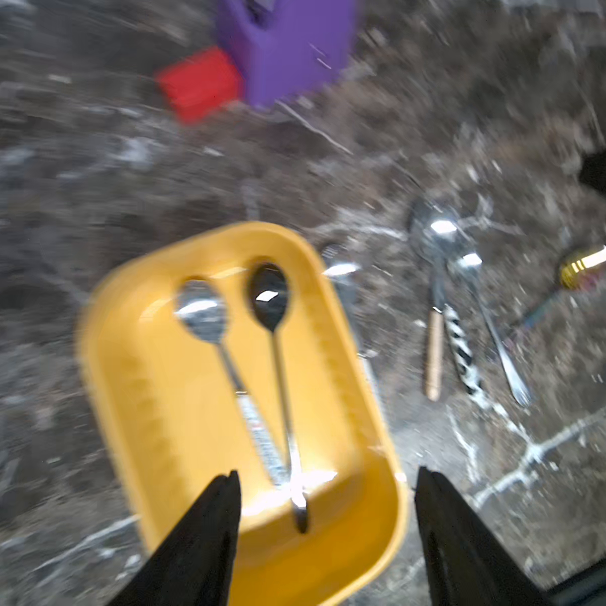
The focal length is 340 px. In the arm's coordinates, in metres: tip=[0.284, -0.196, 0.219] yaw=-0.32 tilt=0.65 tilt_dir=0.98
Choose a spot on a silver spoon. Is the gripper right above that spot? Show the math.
Silver spoon: at (200, 309)
Going straight down, the gripper lands at: (276, 396)
Error right in the image ≈ -0.063 m
Error up in the image ≈ 0.067 m
Image right, in the arm's axes = (cos(yaw), sin(yaw)) = (cos(-0.32), sin(-0.32)) = (0.949, -0.315)
Image up, in the arm's axes = (-sin(yaw), cos(yaw)) = (0.315, 0.949)
Move = error right · image right + error up · image up = -0.063 · (0.949, -0.315) + 0.067 · (0.315, 0.949) = (-0.039, 0.083) m
Target = tip + move = (0.284, -0.196) + (-0.039, 0.083) = (0.245, -0.113) m
Length of the move = √((-0.039)² + 0.083²) = 0.092 m
Lined up (within 0.02 m)? 0.092 ≥ 0.02, so no
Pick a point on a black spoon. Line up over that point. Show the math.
Black spoon: at (268, 296)
Going straight down, the gripper lands at: (276, 396)
Error right in the image ≈ -0.010 m
Error up in the image ≈ 0.077 m
Image right, in the arm's axes = (cos(yaw), sin(yaw)) = (cos(-0.32), sin(-0.32)) = (0.949, -0.315)
Image up, in the arm's axes = (-sin(yaw), cos(yaw)) = (0.315, 0.949)
Move = error right · image right + error up · image up = -0.010 · (0.949, -0.315) + 0.077 · (0.315, 0.949) = (0.015, 0.076) m
Target = tip + move = (0.284, -0.196) + (0.015, 0.076) = (0.299, -0.120) m
Length of the move = √(0.015² + 0.076²) = 0.077 m
Lined up before moving (within 0.02 m)? 0.077 ≥ 0.02, so no
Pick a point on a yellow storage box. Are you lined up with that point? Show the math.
Yellow storage box: at (161, 398)
Going straight down, the gripper lands at: (276, 396)
Error right in the image ≈ -0.092 m
Error up in the image ≈ 0.000 m
Image right, in the arm's axes = (cos(yaw), sin(yaw)) = (cos(-0.32), sin(-0.32)) = (0.949, -0.315)
Image up, in the arm's axes = (-sin(yaw), cos(yaw)) = (0.315, 0.949)
Move = error right · image right + error up · image up = -0.092 · (0.949, -0.315) + 0.000 · (0.315, 0.949) = (-0.087, 0.029) m
Target = tip + move = (0.284, -0.196) + (-0.087, 0.029) = (0.197, -0.167) m
Length of the move = √((-0.087)² + 0.029²) = 0.092 m
Lined up (within 0.02 m)? 0.092 ≥ 0.02, so no
